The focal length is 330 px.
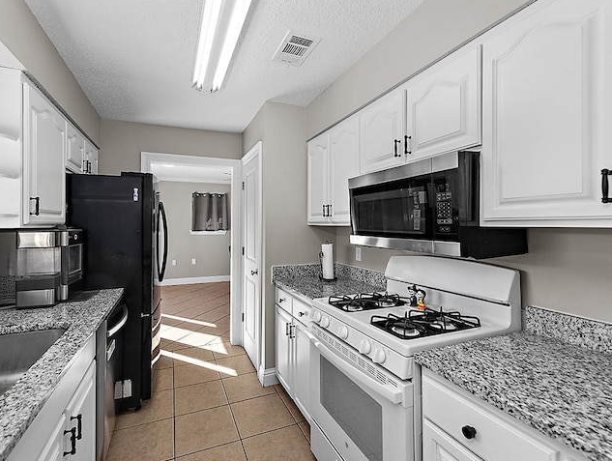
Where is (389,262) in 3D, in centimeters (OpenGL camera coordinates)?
(54, -21, -216)

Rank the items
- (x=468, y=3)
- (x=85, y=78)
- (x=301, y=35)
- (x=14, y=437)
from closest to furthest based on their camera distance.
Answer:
(x=14, y=437), (x=468, y=3), (x=301, y=35), (x=85, y=78)

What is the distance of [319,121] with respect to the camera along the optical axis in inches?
109

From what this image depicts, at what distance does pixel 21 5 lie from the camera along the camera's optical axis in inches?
62.1

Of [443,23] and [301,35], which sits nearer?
[443,23]

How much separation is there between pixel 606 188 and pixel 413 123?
92 cm

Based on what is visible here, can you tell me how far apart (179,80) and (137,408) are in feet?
8.13

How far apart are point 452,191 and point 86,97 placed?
2964 mm

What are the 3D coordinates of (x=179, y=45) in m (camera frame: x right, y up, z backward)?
(-0.78, 1.14, -2.04)

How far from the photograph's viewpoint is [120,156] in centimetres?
334

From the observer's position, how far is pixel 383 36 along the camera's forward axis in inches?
77.0

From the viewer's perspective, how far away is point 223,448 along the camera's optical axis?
204cm

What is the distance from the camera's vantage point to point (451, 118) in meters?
1.48

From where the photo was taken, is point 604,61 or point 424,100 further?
point 424,100

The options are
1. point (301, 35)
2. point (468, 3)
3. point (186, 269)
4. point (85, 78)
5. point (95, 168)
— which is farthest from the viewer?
point (186, 269)

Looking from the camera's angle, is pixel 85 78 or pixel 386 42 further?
pixel 85 78

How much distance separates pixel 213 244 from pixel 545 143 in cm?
708

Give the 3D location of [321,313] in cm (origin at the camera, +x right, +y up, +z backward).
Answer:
(9, -47, -186)

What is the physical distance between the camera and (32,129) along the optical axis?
176 centimetres

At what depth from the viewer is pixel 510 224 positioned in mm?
1257

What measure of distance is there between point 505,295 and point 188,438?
206 cm

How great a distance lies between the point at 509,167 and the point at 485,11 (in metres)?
0.66

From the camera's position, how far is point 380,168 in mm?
1985
